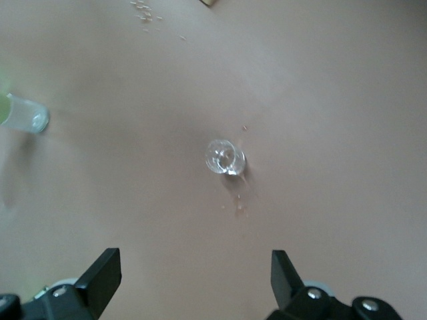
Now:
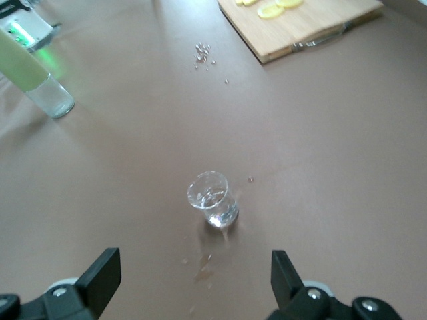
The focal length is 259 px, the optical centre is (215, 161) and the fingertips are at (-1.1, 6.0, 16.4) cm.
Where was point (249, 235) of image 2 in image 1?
[261, 172]
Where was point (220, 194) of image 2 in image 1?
[228, 150]
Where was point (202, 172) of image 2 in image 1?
[209, 142]
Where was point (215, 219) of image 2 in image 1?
[232, 171]
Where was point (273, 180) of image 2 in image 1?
[262, 122]
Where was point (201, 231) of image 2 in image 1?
[224, 181]
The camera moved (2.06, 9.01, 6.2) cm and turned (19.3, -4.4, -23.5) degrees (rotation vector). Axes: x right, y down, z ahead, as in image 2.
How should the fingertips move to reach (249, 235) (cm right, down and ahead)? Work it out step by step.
In image 1: (261, 172)
Lens distortion: small
Without the rotation = (261, 172) rotated by (-19.3, 4.4, 23.5) degrees = (258, 287)
Shift in y = 287 − 235 = 52 px
Pixels from centre = 287 − 161 = 126 px
Depth = (focal length × move down − pixels from centre × move ahead) / shift = (259 × 9.01 − 126 × 6.2) / 52 = (2333.59 − 781.2) / 52 = 1552.39 / 52 = 29.9 cm
Right of the camera = (x − centre x) × depth / focal length = (249 − 215) × 29.9 / 259 = 3.9 cm
Down from the camera = (y − centre y) × depth / focal length = (235 − 161) × 29.9 / 259 = 8.5 cm
From the fingertips = (right, down, depth) − fingertips = (3.9, 8.5, 29.9) − (-1.1, 6.0, 16.4) = (5.0, 2.5, 13.5) cm
If I closed now, would that point be between the fingertips? no
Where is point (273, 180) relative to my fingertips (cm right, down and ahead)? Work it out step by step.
In image 1: (262, 122)
Lens distortion: small
Without the rotation = (262, 122) rotated by (-19.3, 4.4, 23.5) degrees = (278, 235)
Shift in y = 235 − 180 = 55 px
Pixels from centre = 235 − 161 = 74 px
Depth = (focal length × move down − pixels from centre × move ahead) / shift = (259 × 9.01 − 74 × 6.2) / 55 = (2333.59 − 458.8) / 55 = 1874.79 / 55 = 34.1 cm
Right of the camera = (x − centre x) × depth / focal length = (273 − 215) × 34.1 / 259 = 7.6 cm
Down from the camera = (y − centre y) × depth / focal length = (180 − 161) × 34.1 / 259 = 2.5 cm
From the fingertips = (right, down, depth) − fingertips = (7.6, 2.5, 34.1) − (-1.1, 6.0, 16.4) = (8.7, -3.5, 17.7) cm
If I closed now, would that point be between the fingertips? no
